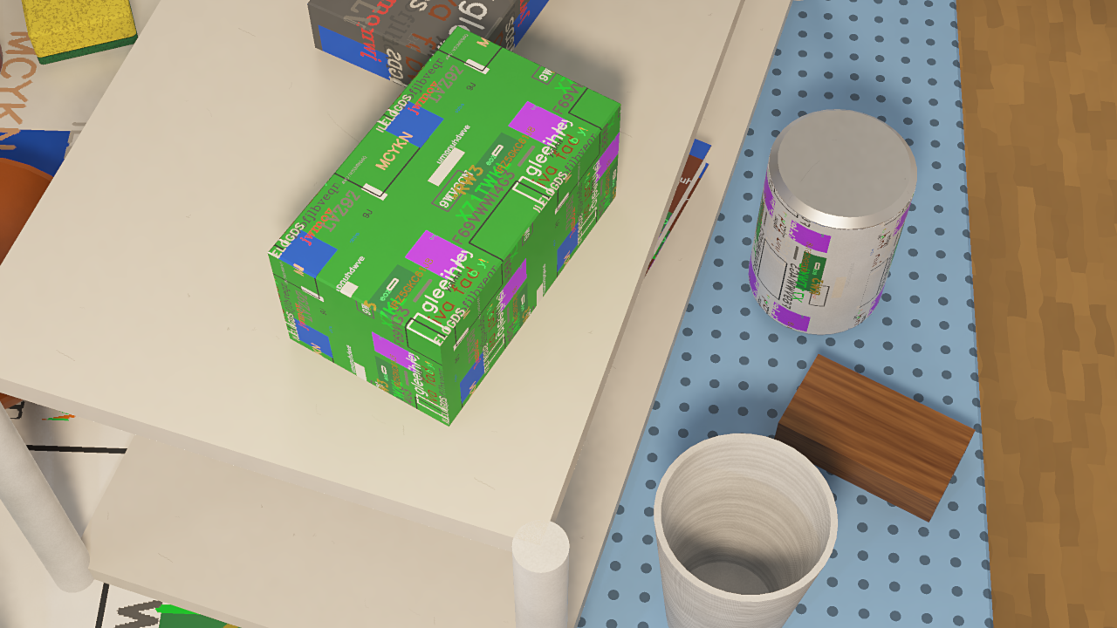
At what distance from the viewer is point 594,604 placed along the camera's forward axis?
831 mm

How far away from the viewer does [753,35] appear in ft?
3.287

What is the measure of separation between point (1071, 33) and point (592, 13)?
1512mm

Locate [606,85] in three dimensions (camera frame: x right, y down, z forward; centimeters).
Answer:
(2.1, -9.9, 72.7)

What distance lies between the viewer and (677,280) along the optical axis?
2.991 feet

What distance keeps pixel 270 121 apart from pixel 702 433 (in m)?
0.295

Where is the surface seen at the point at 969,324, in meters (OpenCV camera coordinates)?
(0.224, 0.005, 0.916)

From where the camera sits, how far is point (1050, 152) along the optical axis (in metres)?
2.011

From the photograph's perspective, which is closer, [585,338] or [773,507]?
[585,338]

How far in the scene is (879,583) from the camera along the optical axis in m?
0.837

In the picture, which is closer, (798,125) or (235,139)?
(235,139)

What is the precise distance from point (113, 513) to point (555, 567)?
317mm

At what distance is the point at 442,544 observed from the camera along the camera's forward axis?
32.70 inches

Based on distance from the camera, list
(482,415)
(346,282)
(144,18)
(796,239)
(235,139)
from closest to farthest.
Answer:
(346,282) → (482,415) → (235,139) → (796,239) → (144,18)

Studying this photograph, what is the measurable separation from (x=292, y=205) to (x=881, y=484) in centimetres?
34.1

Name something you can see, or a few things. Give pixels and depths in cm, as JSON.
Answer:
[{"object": "block", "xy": [873, 437], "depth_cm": 85.3}, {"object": "box", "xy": [448, 223], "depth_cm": 61.3}]

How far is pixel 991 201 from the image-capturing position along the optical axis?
1.973 meters

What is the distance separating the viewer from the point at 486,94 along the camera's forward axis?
64.4 cm
